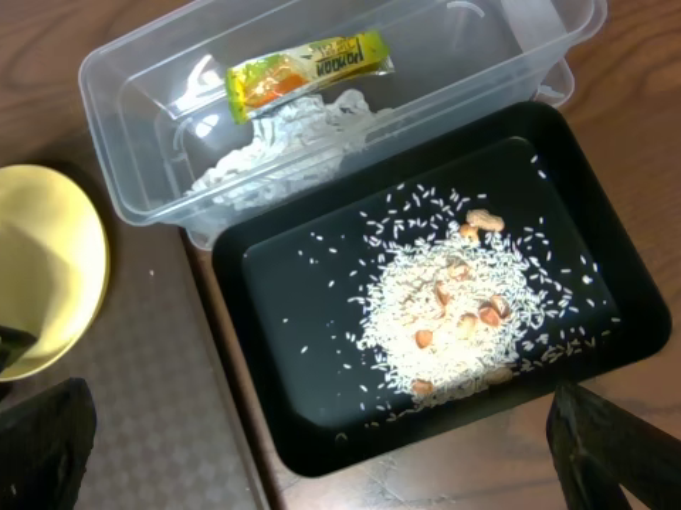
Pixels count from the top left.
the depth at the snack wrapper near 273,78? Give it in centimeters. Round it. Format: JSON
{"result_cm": 37}
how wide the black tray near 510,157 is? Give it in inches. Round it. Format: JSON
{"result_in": 11}
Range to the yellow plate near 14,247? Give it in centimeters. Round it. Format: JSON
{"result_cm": 42}
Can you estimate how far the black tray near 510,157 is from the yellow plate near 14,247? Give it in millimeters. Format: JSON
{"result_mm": 435}
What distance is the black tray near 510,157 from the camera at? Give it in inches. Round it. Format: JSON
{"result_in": 14}
